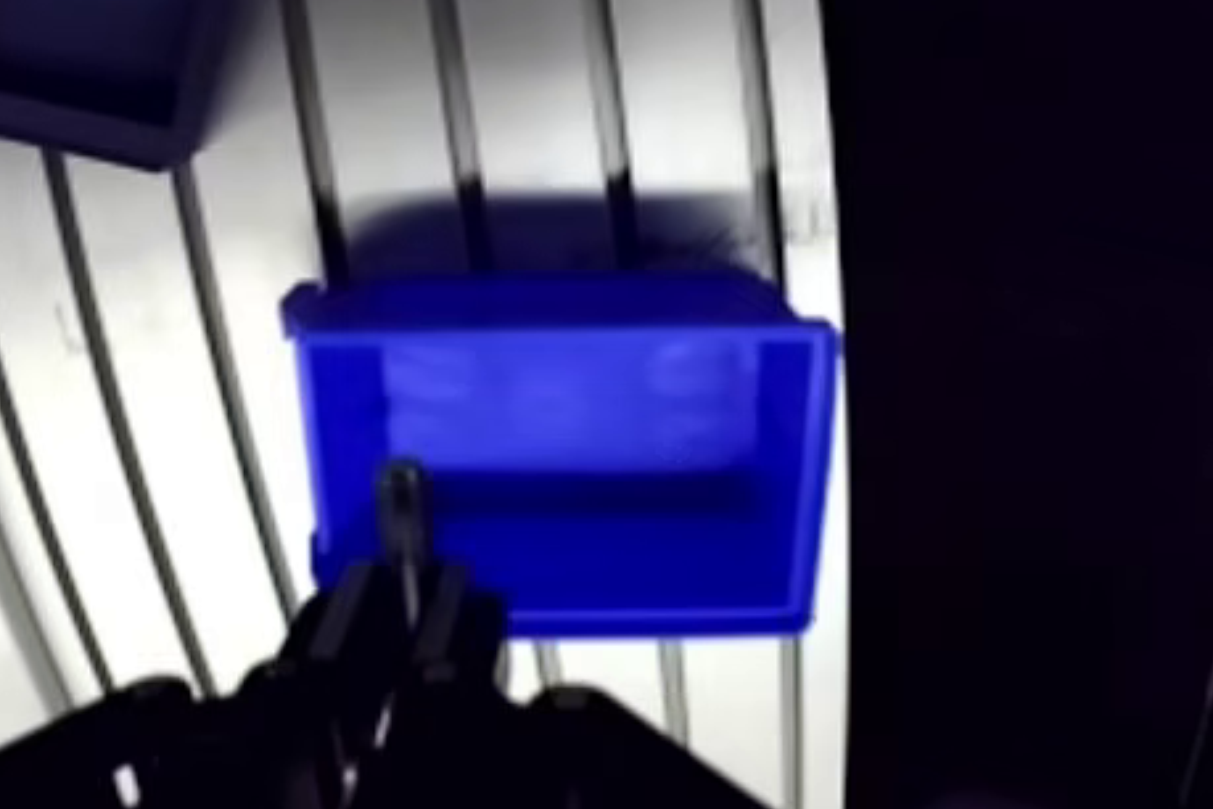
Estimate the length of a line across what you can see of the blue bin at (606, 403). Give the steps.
True span ≈ 16.9 cm
Opposite edges: (312, 460), (828, 452)
Apparent span = √((828 − 312)² + (460 − 452)²) = 516 px
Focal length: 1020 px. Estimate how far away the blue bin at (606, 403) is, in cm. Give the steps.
Depth = focal length × true span / apparent span = 1020 × 16.9 / 516 = 33.4 cm
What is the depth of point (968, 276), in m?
1.282
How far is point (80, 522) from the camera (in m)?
0.377
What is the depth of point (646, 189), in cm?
33.1
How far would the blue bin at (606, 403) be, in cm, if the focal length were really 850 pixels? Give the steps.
Depth = focal length × true span / apparent span = 850 × 16.9 / 516 = 27.8 cm
